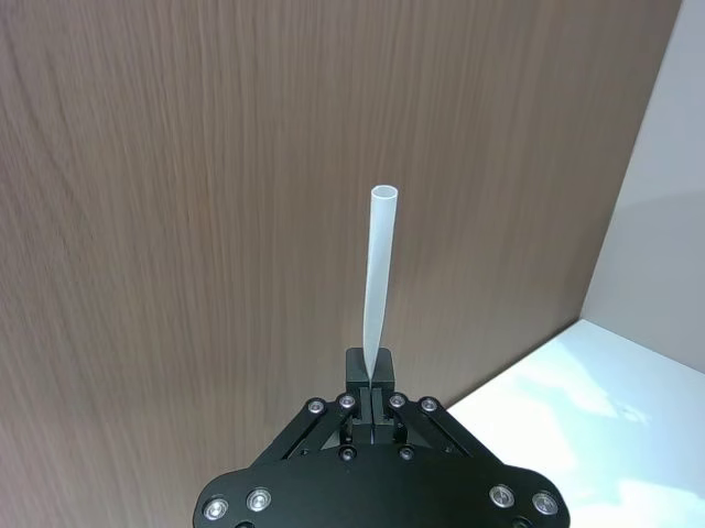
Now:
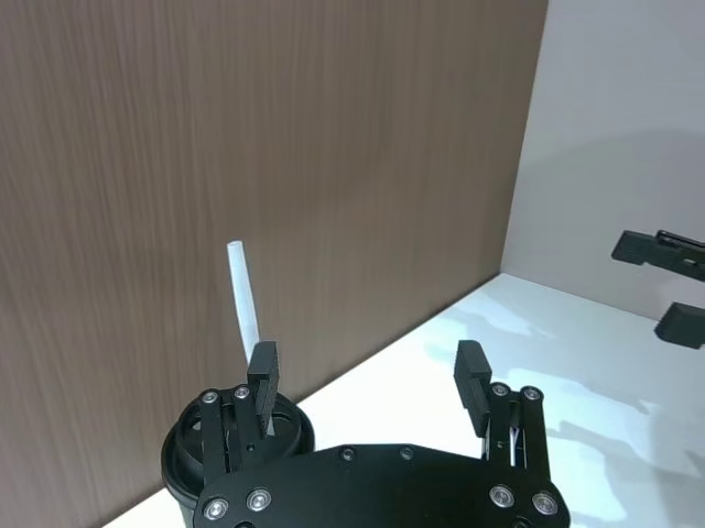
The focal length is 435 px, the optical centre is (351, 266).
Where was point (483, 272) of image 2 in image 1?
[561, 317]
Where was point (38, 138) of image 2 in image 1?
[125, 267]
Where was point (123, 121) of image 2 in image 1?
[206, 238]
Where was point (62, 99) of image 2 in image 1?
[149, 228]
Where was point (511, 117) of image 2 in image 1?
[612, 161]
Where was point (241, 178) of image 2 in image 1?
[319, 271]
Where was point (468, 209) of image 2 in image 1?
[553, 261]
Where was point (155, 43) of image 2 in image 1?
[242, 158]
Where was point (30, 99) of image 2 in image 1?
[120, 234]
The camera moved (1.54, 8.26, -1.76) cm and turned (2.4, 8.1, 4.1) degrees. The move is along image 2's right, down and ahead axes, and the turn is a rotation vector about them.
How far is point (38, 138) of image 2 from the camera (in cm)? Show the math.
Match in image 1: (125, 267)
Lens distortion: small
Corrected for the turn = (125, 267) rotated by (-2.4, -8.1, -4.1) degrees = (41, 306)
Disparity in y = 306 − 138 = 168 px
Pixels from centre = 306 − 266 = 40 px
Depth = (focal length × move down − pixels from centre × move ahead) / disparity = (435 × 8.26 − 40 × (-1.76)) / 168 = (3593.1 − (-70.4)) / 168 = 3663.5 / 168 = 21.8 cm
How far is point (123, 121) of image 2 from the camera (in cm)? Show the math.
Match in image 1: (206, 238)
Lens distortion: small
Corrected for the turn = (206, 238) rotated by (-2.4, -8.1, -4.1) degrees = (133, 268)
Disparity in y = 268 − 121 = 147 px
Pixels from centre = 268 − 266 = 2 px
Depth = (focal length × move down − pixels from centre × move ahead) / disparity = (435 × 8.26 − 2 × (-1.76)) / 147 = (3593.1 − (-3.52)) / 147 = 3596.62 / 147 = 24.5 cm
